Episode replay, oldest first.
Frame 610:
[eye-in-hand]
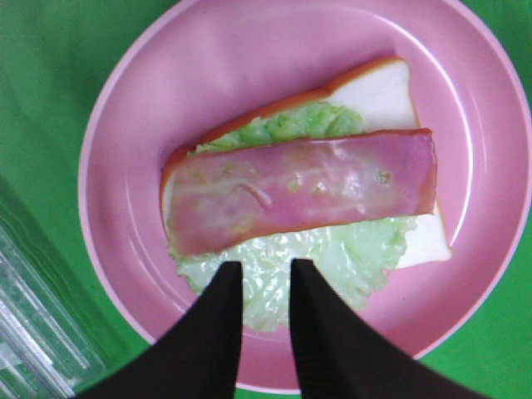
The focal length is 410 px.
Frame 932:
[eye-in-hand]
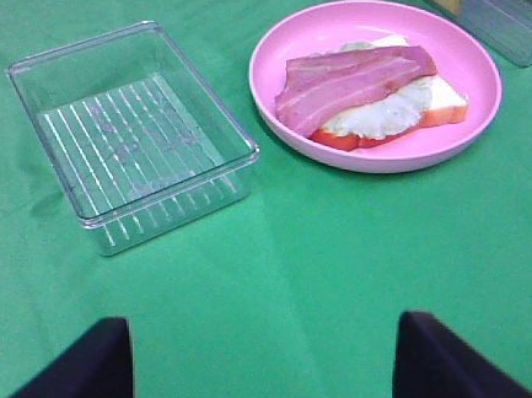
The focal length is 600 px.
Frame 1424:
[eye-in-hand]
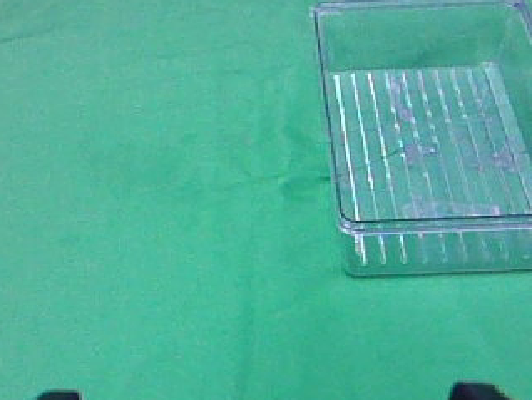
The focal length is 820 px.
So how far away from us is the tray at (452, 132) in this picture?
roughly 512 mm
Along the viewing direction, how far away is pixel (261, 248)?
roughly 454 mm
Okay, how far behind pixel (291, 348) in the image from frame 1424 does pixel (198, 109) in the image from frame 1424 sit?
roughly 122 mm
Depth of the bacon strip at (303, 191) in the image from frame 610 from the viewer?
roughly 184 mm
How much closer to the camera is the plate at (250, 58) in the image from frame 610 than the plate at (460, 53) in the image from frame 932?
361 mm
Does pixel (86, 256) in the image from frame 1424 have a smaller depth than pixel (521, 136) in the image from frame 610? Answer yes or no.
no
